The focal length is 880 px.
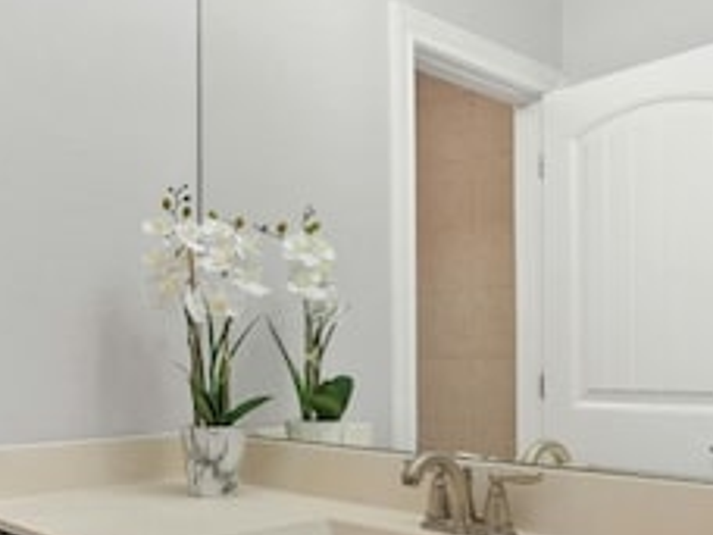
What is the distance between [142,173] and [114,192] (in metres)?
0.08

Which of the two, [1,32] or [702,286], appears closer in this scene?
[702,286]

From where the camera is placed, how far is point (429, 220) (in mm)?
1596

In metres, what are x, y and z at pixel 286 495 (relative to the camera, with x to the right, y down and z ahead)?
(-0.14, 0.45, 1.67)

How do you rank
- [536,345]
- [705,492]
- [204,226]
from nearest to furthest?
1. [705,492]
2. [536,345]
3. [204,226]

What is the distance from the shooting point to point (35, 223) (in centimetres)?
161

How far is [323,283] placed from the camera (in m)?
1.74

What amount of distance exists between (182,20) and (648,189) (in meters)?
1.07

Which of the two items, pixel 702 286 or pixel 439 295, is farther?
pixel 439 295

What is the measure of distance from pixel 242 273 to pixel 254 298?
5.6 inches

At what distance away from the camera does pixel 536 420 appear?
1386 millimetres

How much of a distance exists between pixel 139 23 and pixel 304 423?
34.8 inches

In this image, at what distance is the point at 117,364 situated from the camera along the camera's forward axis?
5.65 feet

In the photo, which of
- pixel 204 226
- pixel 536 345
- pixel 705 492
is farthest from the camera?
pixel 204 226

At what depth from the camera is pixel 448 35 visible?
1.56 metres

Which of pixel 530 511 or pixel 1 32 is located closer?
pixel 530 511

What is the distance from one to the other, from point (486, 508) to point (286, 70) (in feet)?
3.27

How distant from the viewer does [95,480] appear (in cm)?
163

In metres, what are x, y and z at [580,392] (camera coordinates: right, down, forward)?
(0.32, 0.19, 1.34)

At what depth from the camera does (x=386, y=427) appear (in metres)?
1.63

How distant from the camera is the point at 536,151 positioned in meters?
1.42

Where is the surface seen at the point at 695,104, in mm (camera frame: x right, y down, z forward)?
(428, -201, 1255)

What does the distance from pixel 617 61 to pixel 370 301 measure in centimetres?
60
